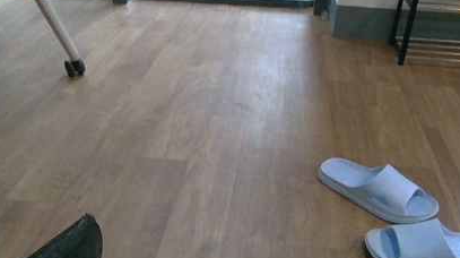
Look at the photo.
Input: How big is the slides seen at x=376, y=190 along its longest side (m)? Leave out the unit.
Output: 0.225
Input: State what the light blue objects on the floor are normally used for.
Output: They are slippers, normally worn on the feet for walking around indoors.
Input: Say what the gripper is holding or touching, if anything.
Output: The gripper doesn't appear to be holding or touching anything.
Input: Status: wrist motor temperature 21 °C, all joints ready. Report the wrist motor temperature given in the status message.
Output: The wrist motor temperature is 21 °C.
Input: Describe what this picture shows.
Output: A wood-look floor with a pair of light blue slippers at the right, a pale leg with a caster wheel at the upper left, a dark rack at the upper right, and a dark gripper tip at the lower left.
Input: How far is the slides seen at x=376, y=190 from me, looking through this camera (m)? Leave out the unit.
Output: 0.819
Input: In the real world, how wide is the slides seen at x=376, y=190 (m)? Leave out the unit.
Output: 0.096
